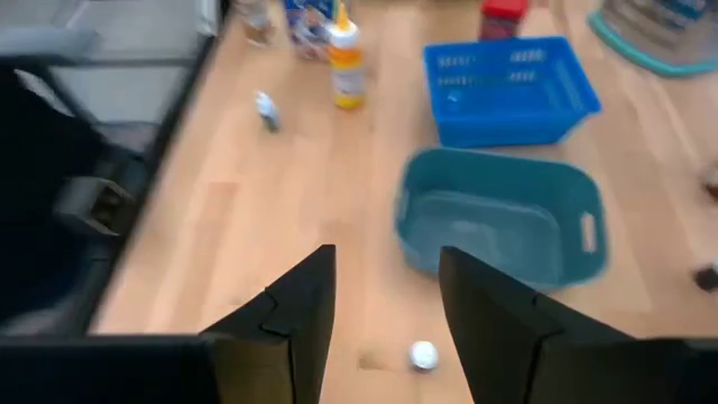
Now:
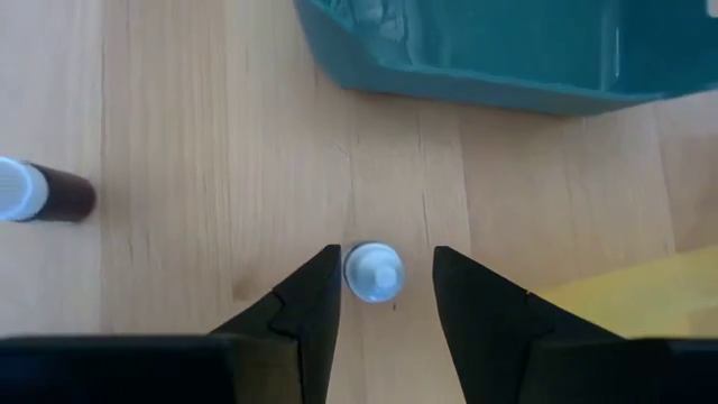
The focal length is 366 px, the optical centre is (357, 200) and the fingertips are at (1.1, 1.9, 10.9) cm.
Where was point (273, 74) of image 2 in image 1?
[386, 263]
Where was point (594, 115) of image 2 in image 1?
[548, 293]
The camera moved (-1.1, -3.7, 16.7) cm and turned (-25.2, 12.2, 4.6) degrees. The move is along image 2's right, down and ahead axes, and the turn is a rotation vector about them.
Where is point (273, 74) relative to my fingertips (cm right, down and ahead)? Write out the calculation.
Match in image 1: (386, 263)
Lens distortion: small
With the camera's turn undone = (386, 263) rotated by (25.2, -12.2, -4.6) degrees = (305, 99)
Disparity in x = 305 − 273 = 32 px
Pixels from centre = 305 − 357 = -52 px
Depth = (focal length × move right − pixels from centre × move ahead) ÷ disparity = (366 × (-1.1) − (-52) × 16.7) ÷ 32 = (-402.6 − (-868.4)) ÷ 32 = 465.8 ÷ 32 = 14.6 cm
Right of the camera = (x − centre x) × depth ÷ focal length = (273 − 357) × 14.6 ÷ 366 = -3.4 cm
Down from the camera = (y − centre y) × depth ÷ focal length = (74 − 200) × 14.6 ÷ 366 = -5.0 cm
Offset = (right, down, depth) − fingertips = (-3.4, -5.0, 14.6) − (1.1, 1.9, 10.9) = (-4.5, -6.9, 3.7) cm
Between the fingers? no
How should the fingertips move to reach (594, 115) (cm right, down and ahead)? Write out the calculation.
Match in image 1: (548, 293)
Lens distortion: small
With the camera's turn undone = (548, 293) rotated by (25.2, -12.2, -4.6) degrees = (456, 117)
Disparity in x = 456 − 594 = -138 px
Pixels from centre = 456 − 357 = 99 px
Depth = (focal length × move right − pixels from centre × move ahead) ÷ disparity = (366 × (-1.1) − 99 × 16.7) ÷ (-138) = (-402.6 − 1653.3) ÷ (-138) = -2055.9 ÷ (-138) = 14.9 cm
Right of the camera = (x − centre x) × depth ÷ focal length = (594 − 357) × 14.9 ÷ 366 = 9.6 cm
Down from the camera = (y − centre y) × depth ÷ focal length = (115 − 200) × 14.9 ÷ 366 = -3.5 cm
Offset = (right, down, depth) − fingertips = (9.6, -3.5, 14.9) − (1.1, 1.9, 10.9) = (8.5, -5.4, 4.0) cm
Between the fingers? no
